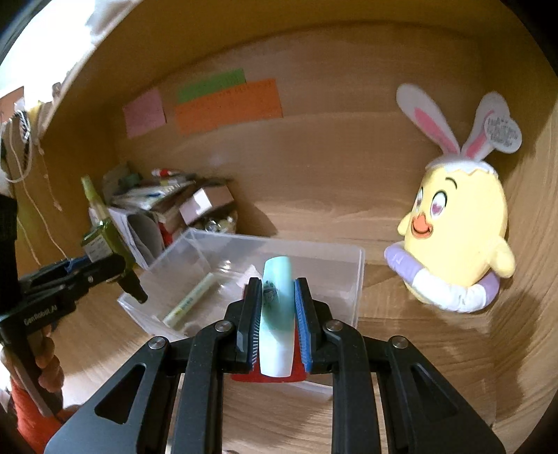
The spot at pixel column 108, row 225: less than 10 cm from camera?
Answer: no
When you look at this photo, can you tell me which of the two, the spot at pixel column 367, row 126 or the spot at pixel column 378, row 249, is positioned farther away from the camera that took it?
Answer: spot at pixel column 378, row 249
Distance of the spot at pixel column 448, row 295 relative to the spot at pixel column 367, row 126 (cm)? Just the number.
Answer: 23.4
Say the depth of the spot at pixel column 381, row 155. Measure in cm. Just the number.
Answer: 26.9
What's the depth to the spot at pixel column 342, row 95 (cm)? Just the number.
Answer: 24.1
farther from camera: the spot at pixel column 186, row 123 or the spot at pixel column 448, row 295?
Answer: spot at pixel column 186, row 123
